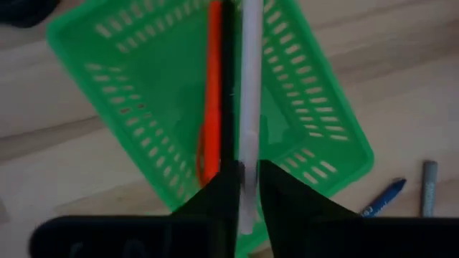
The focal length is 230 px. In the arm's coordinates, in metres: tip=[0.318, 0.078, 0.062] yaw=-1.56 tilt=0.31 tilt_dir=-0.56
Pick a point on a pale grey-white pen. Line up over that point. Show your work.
Pale grey-white pen: pixel (250, 107)
Where the gripper would land: (231, 151)
Error right in the image ~ -0.004 m
Error up in the image ~ 0.030 m
Image right, in the arm's axes = (cos(yaw), sin(yaw)) = (cos(-1.56), sin(-1.56)) = (0.011, -1.000)
Image up, in the arm's axes = (-sin(yaw), cos(yaw)) = (1.000, 0.011)
Move = error right * image right + error up * image up = -0.004 * (0.011, -1.000) + 0.030 * (1.000, 0.011) = (0.030, 0.004) m
Target = tip + move = (0.318, 0.078) + (0.030, 0.004) = (0.348, 0.082) m
Distance to move = sqrt(0.030**2 + 0.004**2) = 0.030 m
Already lined up (within 0.02 m)? 0.030 >= 0.02, so no
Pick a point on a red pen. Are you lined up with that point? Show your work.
Red pen: pixel (214, 93)
Where the gripper would land: (231, 151)
Error right in the image ~ -0.013 m
Error up in the image ~ 0.041 m
Image right, in the arm's axes = (cos(yaw), sin(yaw)) = (cos(-1.56), sin(-1.56)) = (0.011, -1.000)
Image up, in the arm's axes = (-sin(yaw), cos(yaw)) = (1.000, 0.011)
Move = error right * image right + error up * image up = -0.013 * (0.011, -1.000) + 0.041 * (1.000, 0.011) = (0.041, 0.013) m
Target = tip + move = (0.318, 0.078) + (0.041, 0.013) = (0.359, 0.091) m
Distance to move = sqrt(0.041**2 + 0.013**2) = 0.043 m
Lined up (within 0.02 m)? 0.043 >= 0.02, so no
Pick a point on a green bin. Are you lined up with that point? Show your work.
Green bin: pixel (107, 79)
Where the gripper would land: (231, 151)
Error right in the image ~ -0.075 m
Error up in the image ~ 0.048 m
Image right, in the arm's axes = (cos(yaw), sin(yaw)) = (cos(-1.56), sin(-1.56)) = (0.011, -1.000)
Image up, in the arm's axes = (-sin(yaw), cos(yaw)) = (1.000, 0.011)
Move = error right * image right + error up * image up = -0.075 * (0.011, -1.000) + 0.048 * (1.000, 0.011) = (0.047, 0.076) m
Target = tip + move = (0.318, 0.078) + (0.047, 0.076) = (0.365, 0.154) m
Distance to move = sqrt(0.047**2 + 0.076**2) = 0.089 m
Lined up (within 0.02 m)? 0.089 >= 0.02, so no
